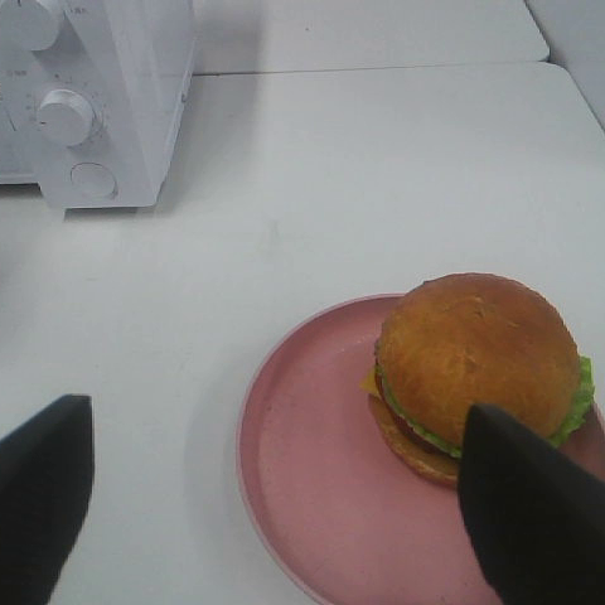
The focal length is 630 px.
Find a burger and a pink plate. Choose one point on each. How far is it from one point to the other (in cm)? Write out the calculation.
Burger: pixel (475, 376), depth ~ 29.5 cm
Pink plate: pixel (309, 468), depth ~ 36.0 cm
Gap in the image plane ~ 9.8 cm
Depth gap = 36.0 - 29.5 = 6.5 cm
Total distance = sqrt(gap in the image plane**2 + depth gap**2) = sqrt(9.8**2 + 6.5**2) = 11.8 cm
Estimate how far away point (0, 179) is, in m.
0.51
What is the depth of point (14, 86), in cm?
44.6
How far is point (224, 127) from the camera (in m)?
0.61
